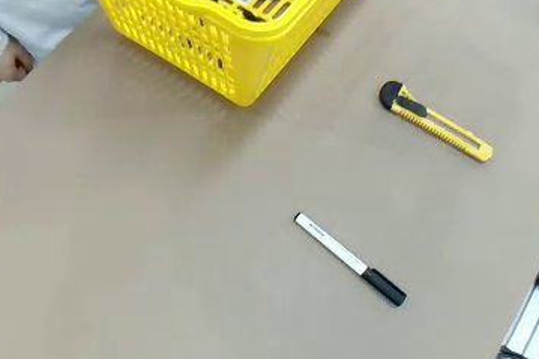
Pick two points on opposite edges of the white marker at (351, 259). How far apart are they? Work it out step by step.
Physical size: about 13.7 cm
Edges: (297, 214), (403, 302)
Size in pixels = sqrt((403 - 297)^2 + (302 - 214)^2) = 138 px
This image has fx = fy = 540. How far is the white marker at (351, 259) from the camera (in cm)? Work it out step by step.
Depth = focal length * physical size / size in pixels = 540 * 13.7 / 138 = 53.6 cm
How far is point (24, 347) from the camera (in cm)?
49.7
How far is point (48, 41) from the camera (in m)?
0.75
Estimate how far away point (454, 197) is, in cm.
55.7
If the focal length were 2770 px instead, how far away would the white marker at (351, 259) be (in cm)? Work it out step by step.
Depth = focal length * physical size / size in pixels = 2770 * 13.7 / 138 = 275.0 cm
